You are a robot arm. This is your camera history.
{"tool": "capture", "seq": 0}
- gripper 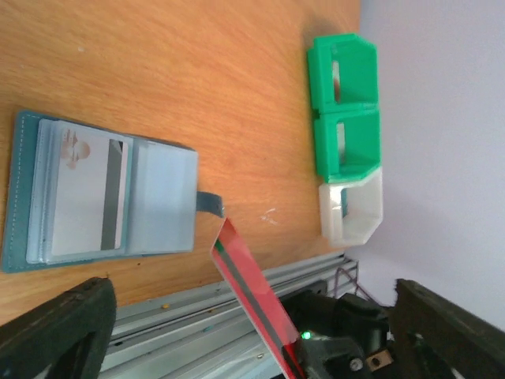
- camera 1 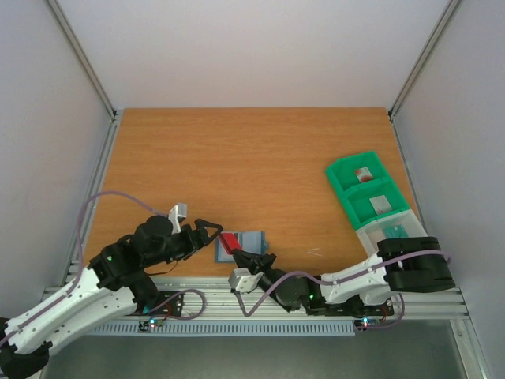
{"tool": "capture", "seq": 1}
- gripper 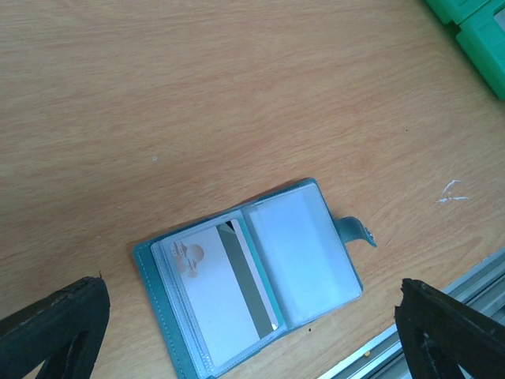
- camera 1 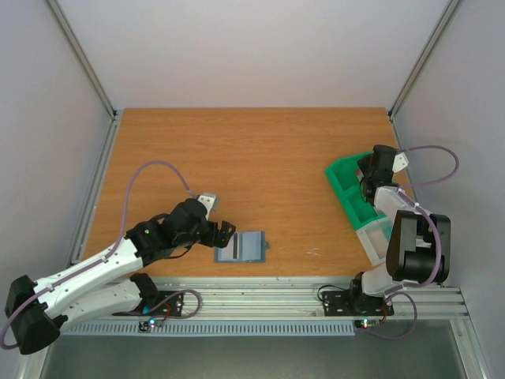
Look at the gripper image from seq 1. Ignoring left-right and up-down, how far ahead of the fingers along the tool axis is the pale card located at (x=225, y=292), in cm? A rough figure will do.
9 centimeters
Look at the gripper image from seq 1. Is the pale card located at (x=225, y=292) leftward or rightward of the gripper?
Left
